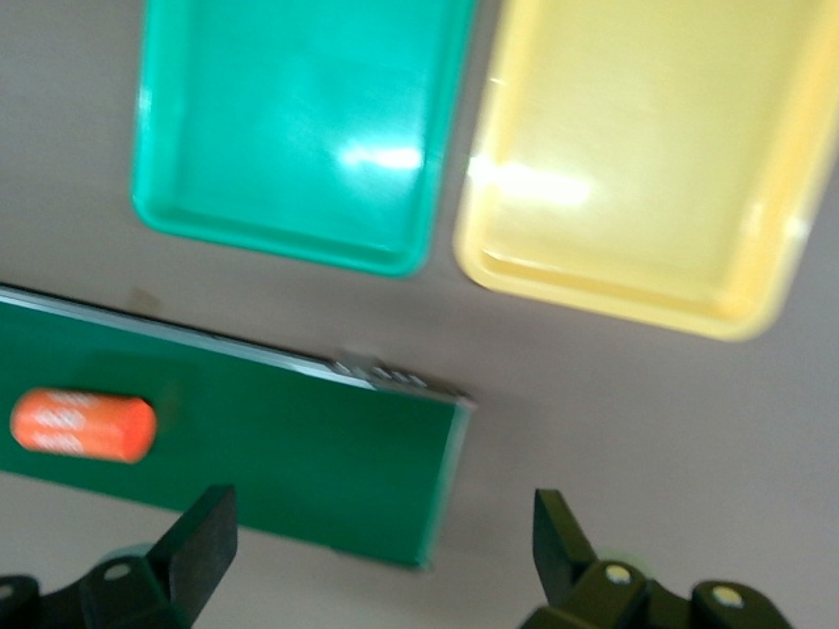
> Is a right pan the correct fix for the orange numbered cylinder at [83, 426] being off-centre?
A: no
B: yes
A
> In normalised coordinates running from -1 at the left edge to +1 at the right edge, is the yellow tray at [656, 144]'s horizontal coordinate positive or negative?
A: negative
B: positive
B
